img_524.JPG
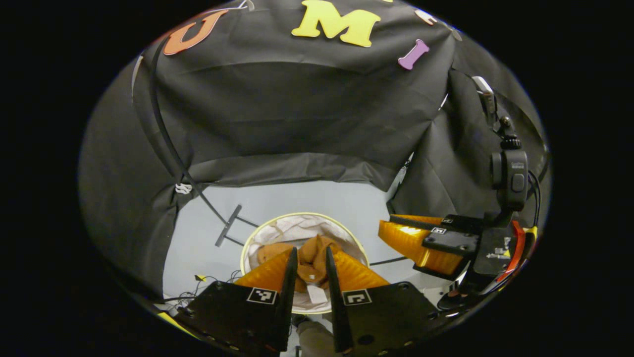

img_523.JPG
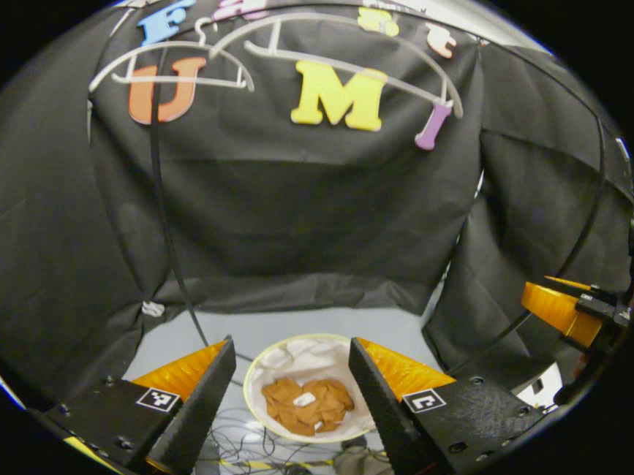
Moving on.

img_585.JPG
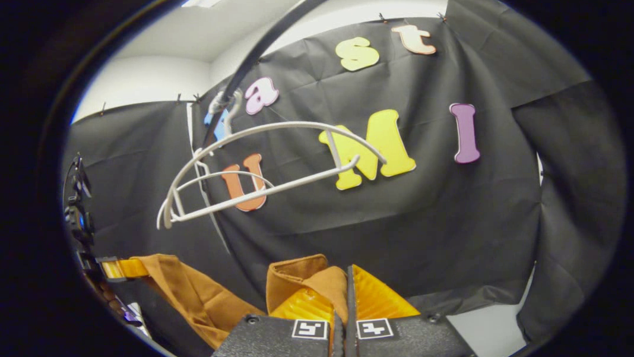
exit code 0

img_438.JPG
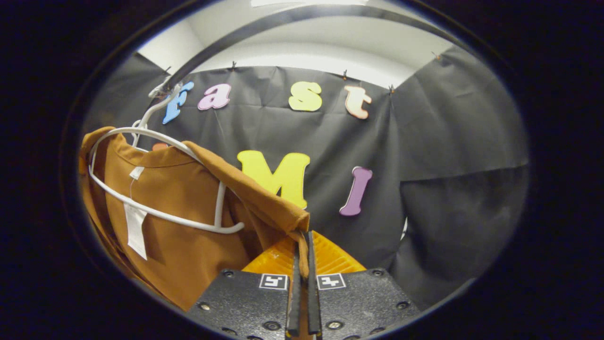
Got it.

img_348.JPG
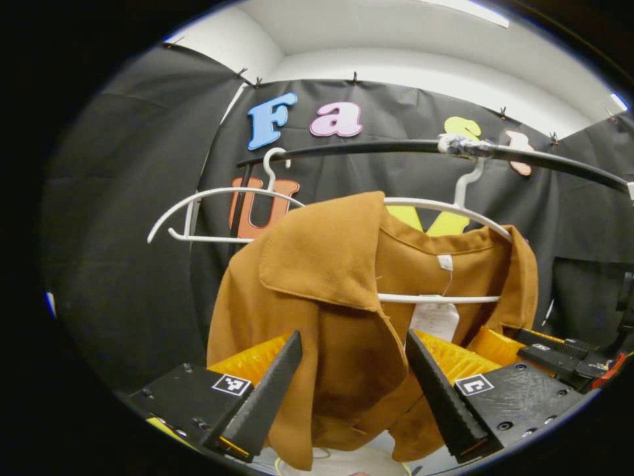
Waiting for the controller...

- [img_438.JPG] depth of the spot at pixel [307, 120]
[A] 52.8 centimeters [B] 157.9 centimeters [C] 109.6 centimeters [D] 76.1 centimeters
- [D]
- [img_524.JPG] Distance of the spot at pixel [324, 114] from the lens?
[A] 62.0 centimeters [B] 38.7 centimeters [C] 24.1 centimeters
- [A]
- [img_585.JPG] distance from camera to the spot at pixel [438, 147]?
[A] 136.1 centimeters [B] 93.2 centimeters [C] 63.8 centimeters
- [C]
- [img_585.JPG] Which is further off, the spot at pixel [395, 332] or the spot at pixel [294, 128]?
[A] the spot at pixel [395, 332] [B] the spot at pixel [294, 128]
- [B]
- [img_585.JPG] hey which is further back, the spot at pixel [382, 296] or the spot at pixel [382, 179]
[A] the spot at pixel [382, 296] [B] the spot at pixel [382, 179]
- [B]
